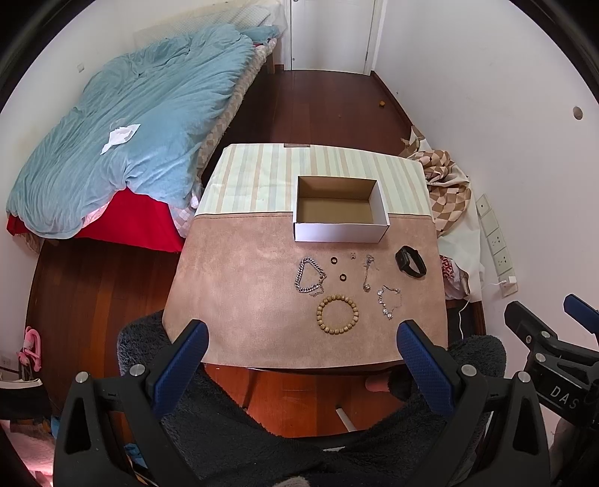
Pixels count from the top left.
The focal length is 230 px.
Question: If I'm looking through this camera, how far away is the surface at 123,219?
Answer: 59 centimetres

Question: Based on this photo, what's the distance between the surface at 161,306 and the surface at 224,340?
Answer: 65 centimetres

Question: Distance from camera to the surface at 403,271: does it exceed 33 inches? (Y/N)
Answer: N

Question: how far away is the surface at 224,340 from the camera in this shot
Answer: 38 centimetres

